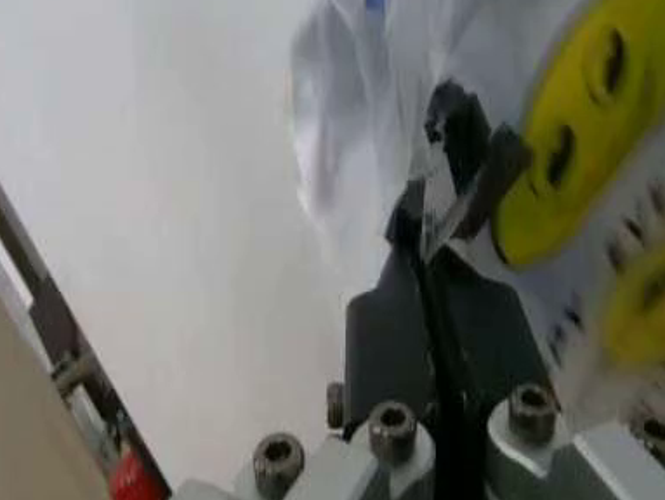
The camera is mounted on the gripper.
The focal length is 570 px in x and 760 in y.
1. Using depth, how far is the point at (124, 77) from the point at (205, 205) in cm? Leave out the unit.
13.5
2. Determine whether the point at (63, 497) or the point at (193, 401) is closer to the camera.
point at (193, 401)
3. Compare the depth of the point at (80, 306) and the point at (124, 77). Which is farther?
point at (80, 306)
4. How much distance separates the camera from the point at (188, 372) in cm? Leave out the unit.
75.8
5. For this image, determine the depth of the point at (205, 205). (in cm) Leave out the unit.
61.0
